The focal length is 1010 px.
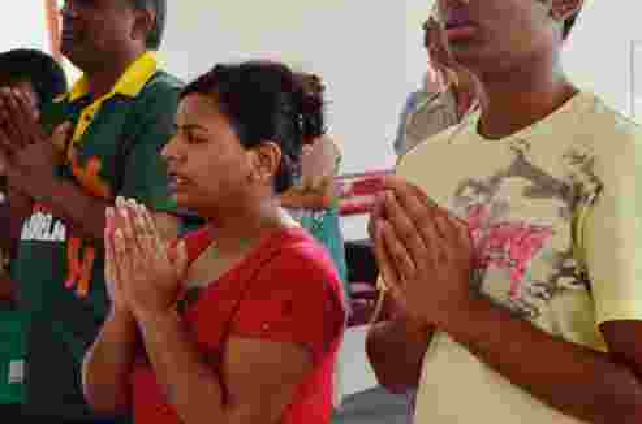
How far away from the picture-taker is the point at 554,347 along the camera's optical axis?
3.29 feet

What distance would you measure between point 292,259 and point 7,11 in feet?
10.7

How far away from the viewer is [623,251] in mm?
976

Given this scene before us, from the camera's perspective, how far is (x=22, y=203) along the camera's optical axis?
8.09 feet

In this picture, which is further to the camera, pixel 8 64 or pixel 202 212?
pixel 8 64

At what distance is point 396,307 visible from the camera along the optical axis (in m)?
1.20

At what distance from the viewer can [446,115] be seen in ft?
9.43

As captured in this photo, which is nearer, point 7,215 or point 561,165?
point 561,165

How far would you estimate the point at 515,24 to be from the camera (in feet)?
3.52

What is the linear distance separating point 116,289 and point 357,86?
3.66 metres

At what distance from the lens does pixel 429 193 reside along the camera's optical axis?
1.19 m

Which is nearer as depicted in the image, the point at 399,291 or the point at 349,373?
the point at 399,291

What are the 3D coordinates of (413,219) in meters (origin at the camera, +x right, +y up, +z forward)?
(0.10, -0.01, 1.05)

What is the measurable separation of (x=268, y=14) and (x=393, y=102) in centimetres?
82

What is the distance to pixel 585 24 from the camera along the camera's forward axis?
20.3 feet

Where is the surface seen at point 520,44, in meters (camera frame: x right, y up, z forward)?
(0.21, 0.18, 1.08)

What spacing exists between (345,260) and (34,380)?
2.54m

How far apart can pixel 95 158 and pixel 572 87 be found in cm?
110

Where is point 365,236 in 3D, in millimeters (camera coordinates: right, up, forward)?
(225, -121, 5110)

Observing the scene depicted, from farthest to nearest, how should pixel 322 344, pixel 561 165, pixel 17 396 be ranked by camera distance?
pixel 17 396
pixel 322 344
pixel 561 165

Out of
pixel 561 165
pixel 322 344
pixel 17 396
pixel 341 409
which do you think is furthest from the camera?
pixel 341 409

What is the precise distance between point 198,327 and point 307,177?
2233mm

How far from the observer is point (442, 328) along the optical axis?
1.06m
